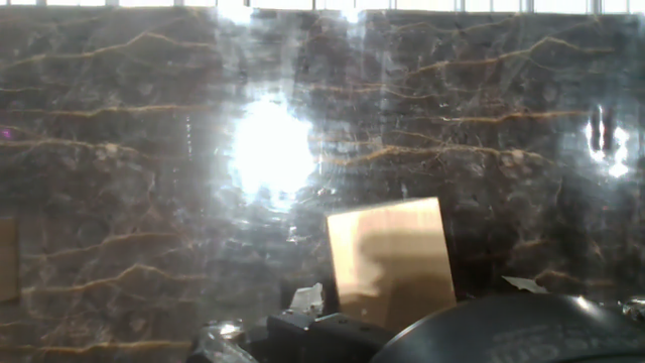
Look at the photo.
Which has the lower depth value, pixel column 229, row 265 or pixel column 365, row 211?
Pixel column 365, row 211.
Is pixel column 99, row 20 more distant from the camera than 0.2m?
Yes.
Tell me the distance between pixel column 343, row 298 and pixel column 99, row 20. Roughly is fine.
Roughly 0.23m.
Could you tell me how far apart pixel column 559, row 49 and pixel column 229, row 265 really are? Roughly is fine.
Roughly 0.25m.
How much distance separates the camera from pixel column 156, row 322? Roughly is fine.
Roughly 0.29m.
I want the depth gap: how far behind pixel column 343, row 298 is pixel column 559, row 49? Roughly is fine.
Roughly 0.06m.
